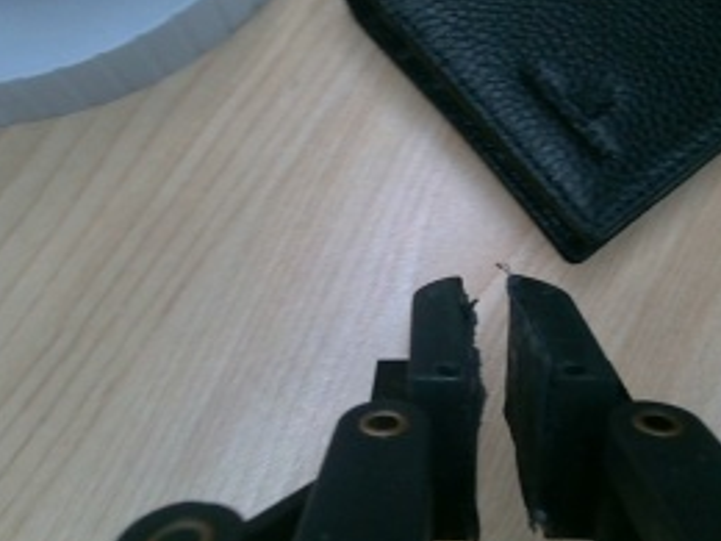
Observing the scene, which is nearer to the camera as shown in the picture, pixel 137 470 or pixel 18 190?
pixel 137 470

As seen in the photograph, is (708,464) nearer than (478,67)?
Yes

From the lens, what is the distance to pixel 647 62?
0.439 feet

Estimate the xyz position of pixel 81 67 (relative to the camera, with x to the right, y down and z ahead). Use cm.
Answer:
(-6.6, -4.8, 15.3)

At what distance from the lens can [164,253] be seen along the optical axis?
0.491ft

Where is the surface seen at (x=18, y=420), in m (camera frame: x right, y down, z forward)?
(-0.076, 0.034, 0.142)

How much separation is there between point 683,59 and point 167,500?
0.152 metres

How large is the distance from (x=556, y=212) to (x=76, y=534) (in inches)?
4.89

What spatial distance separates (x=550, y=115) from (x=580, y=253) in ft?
0.104

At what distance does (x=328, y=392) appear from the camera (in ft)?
0.443

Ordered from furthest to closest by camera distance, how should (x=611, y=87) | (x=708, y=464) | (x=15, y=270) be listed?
(x=15, y=270) > (x=611, y=87) > (x=708, y=464)

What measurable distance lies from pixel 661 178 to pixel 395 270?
0.063 meters

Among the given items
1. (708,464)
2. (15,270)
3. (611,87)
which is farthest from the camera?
(15,270)

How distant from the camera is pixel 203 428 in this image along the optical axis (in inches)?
5.36

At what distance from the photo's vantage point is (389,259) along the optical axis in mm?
143

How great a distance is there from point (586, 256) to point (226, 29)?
109mm

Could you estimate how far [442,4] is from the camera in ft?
0.470

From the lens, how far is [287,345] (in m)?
0.139

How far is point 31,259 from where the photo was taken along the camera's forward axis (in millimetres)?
153

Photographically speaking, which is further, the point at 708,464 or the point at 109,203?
the point at 109,203

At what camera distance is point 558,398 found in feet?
0.241

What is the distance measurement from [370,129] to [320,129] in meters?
0.013

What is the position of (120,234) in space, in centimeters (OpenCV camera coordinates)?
(-5.7, -0.9, 15.2)
